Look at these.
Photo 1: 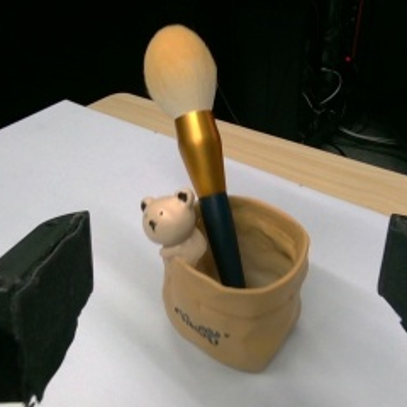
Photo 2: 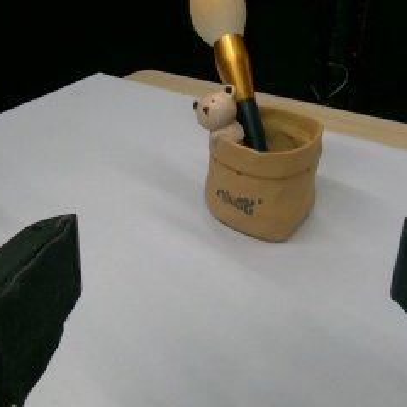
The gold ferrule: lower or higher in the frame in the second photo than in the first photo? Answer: Higher
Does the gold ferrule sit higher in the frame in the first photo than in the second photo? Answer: No
